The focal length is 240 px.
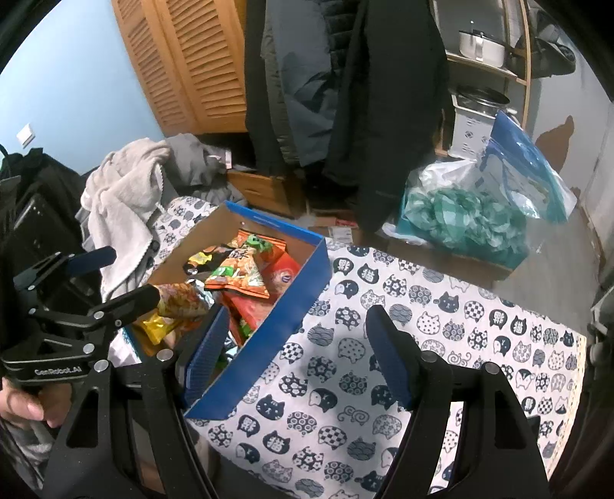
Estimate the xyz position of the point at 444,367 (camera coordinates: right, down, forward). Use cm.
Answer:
(5.4, 4.3, 6.7)

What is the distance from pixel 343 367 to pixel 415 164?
407mm

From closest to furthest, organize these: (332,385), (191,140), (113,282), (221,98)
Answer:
(332,385), (113,282), (221,98), (191,140)

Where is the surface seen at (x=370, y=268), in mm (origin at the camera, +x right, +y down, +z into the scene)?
(127, 34, 396)

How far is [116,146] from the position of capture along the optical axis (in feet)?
2.815

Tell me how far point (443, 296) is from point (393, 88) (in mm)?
378

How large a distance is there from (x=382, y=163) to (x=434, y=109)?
16.2cm

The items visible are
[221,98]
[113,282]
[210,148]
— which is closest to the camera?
[113,282]

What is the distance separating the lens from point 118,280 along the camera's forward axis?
0.455 metres

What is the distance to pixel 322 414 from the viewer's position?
0.889ft

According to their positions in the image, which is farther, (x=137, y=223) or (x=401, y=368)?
(x=137, y=223)

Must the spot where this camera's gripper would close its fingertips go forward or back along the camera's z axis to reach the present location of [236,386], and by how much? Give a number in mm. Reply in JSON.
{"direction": "forward", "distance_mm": 140}

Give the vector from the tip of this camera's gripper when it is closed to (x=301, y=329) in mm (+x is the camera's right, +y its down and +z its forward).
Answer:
(6, 89, 225)

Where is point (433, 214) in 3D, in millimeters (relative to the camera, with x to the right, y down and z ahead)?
(280, -70, 424)

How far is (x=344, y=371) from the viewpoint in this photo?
1.008 ft

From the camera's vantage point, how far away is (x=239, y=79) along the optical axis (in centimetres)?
59.4

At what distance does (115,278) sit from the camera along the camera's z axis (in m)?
0.464

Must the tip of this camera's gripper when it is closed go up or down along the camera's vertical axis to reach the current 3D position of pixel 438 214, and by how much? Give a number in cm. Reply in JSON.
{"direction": "up", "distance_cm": 10.2}

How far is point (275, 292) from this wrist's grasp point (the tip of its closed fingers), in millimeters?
211

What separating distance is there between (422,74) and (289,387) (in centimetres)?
56.7

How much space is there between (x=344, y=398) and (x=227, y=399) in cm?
16.3

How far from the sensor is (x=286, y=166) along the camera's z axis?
2.264 feet

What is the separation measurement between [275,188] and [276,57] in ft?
1.793

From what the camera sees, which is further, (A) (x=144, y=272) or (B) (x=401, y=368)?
(A) (x=144, y=272)

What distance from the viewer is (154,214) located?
0.609 metres

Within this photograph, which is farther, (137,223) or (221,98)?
(221,98)

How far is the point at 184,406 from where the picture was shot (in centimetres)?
6.2
